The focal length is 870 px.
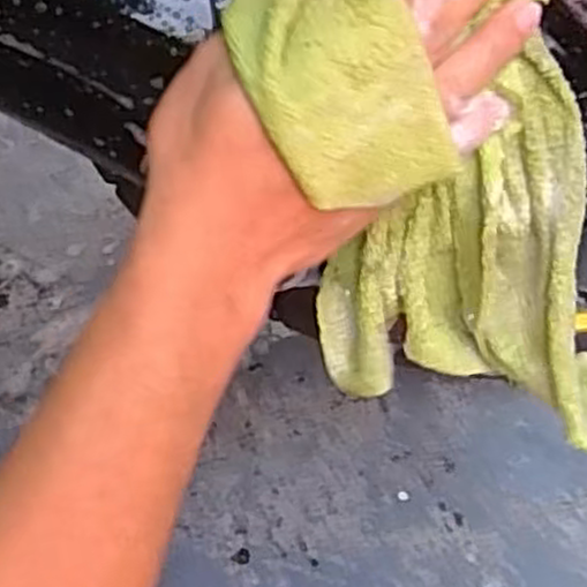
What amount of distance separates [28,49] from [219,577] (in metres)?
0.429

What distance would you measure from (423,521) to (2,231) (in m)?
0.469

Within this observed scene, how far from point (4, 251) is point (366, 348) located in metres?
0.519

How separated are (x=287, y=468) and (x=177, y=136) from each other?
1.433ft

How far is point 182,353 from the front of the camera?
1.012 ft

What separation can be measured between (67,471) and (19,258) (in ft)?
1.836

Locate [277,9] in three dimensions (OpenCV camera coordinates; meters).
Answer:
(-0.005, -0.095, 0.291)

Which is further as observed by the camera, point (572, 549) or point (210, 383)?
point (572, 549)

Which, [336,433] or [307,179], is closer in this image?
[307,179]

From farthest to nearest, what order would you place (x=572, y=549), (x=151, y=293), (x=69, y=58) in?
(x=572, y=549) → (x=69, y=58) → (x=151, y=293)

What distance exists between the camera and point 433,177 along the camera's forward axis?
1.086 feet

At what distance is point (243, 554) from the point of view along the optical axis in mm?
660

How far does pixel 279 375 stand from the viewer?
0.752 meters

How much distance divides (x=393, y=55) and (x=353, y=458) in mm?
462

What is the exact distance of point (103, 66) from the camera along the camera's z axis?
35.5 centimetres

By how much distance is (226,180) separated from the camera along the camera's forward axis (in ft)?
1.009

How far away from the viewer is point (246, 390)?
0.739m

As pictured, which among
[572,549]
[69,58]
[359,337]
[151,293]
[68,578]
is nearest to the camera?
[68,578]

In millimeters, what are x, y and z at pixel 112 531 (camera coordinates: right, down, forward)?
(-60, 78, 292)

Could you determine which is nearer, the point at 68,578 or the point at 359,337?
the point at 68,578

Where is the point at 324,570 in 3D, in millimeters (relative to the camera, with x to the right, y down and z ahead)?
(23, 204, 653)

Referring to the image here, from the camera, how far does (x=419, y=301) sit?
1.294 ft

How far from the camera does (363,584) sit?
2.126 feet
